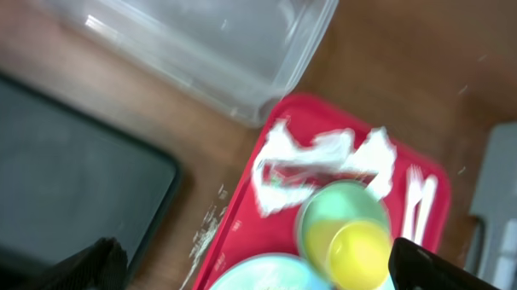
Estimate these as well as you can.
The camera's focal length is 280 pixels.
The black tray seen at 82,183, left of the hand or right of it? Hmm, left.
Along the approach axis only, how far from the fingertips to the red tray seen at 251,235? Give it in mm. 193 mm forward.
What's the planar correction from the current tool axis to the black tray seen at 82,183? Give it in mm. It's 194 mm left and 91 mm down.
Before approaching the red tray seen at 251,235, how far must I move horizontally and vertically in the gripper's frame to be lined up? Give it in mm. Move 9 mm left and 169 mm down.
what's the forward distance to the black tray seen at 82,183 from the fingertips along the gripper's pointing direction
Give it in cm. Looks like 18.7 cm.
